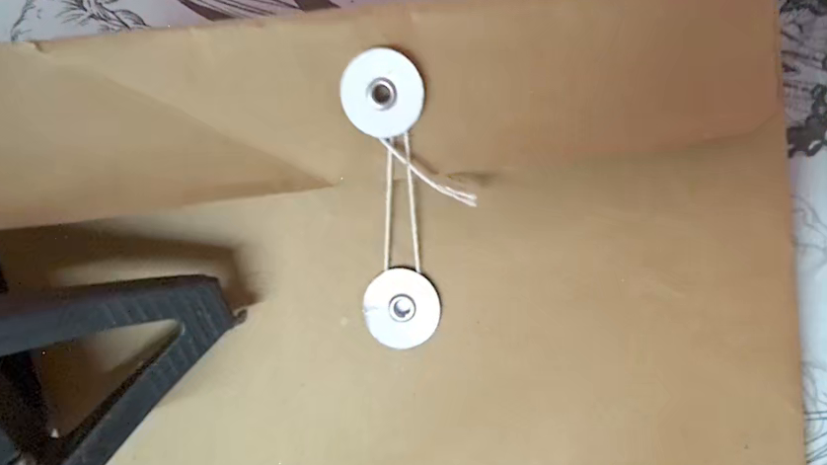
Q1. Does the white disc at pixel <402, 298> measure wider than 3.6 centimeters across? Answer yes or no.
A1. no

